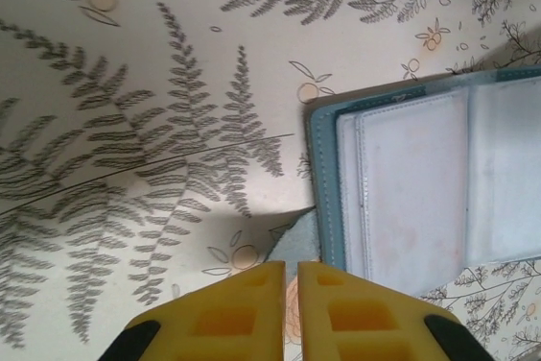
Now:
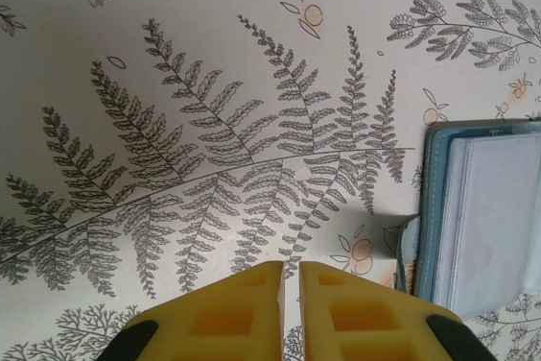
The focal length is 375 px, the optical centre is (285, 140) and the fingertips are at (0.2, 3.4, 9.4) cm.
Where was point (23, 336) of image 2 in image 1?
out of view
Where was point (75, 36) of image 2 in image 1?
out of view
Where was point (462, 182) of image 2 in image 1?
[359, 165]
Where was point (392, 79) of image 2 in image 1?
[241, 57]
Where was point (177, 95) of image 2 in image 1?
out of view
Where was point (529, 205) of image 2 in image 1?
[458, 174]
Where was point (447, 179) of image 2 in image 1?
[339, 163]
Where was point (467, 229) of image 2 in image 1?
[376, 215]
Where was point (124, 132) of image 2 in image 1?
out of view
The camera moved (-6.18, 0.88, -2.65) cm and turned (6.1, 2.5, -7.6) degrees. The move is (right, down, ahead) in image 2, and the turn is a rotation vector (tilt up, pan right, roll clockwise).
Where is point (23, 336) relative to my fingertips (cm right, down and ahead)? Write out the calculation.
Match in image 1: out of view, so can't triangulate
Depth ≈ 10.9 cm
Right of the camera = (x - centre x) * depth / focal length = (23 - 285) * 10.9 / 375 = -7.6 cm
Down from the camera = (y - centre y) * depth / focal length = (336 - 140) * 10.9 / 375 = 5.7 cm
From the fingertips = (right, down, depth) - fingertips = (-7.6, 5.7, 10.9) - (0.2, 3.4, 9.4) = (-7.8, 2.3, 1.5) cm
Is that point where the fingertips would close? no
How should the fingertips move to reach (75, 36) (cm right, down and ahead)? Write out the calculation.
Match in image 1: out of view, so can't triangulate
Depth ≈ 10.2 cm
Right of the camera = (x - centre x) * depth / focal length = (75 - 285) * 10.2 / 375 = -5.7 cm
Down from the camera = (y - centre y) * depth / focal length = (36 - 140) * 10.2 / 375 = -2.8 cm
From the fingertips = (right, down, depth) - fingertips = (-5.7, -2.8, 10.2) - (0.2, 3.4, 9.4) = (-5.9, -6.2, 0.8) cm
Is that point where the fingertips would close? no
